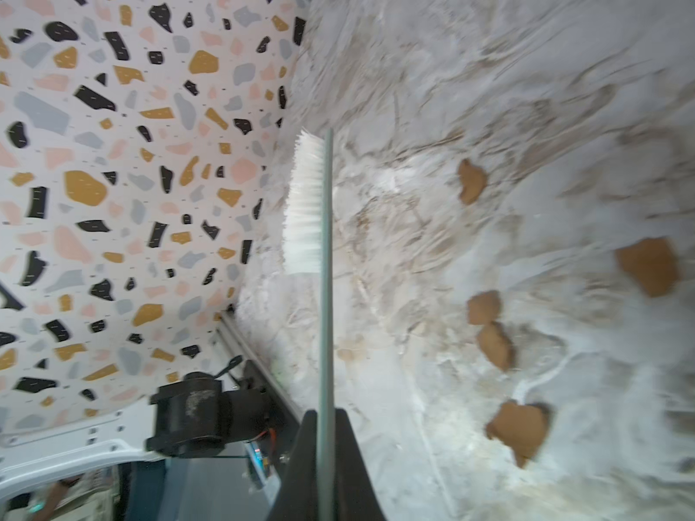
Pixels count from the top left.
Depth to the point at (x=296, y=386), please.
39.8 centimetres.
checking depth order, the point at (x=357, y=381) or the brush at (x=305, y=203) nearer the camera?
The brush at (x=305, y=203).
What's the camera's distance to the point at (x=97, y=183)?
50.9 centimetres.
How far into the scene is the point at (x=268, y=269), counting from the camera?
52.5 centimetres.
Where along the depth axis is the point at (x=463, y=190), counting from the camera?
26.1 centimetres.
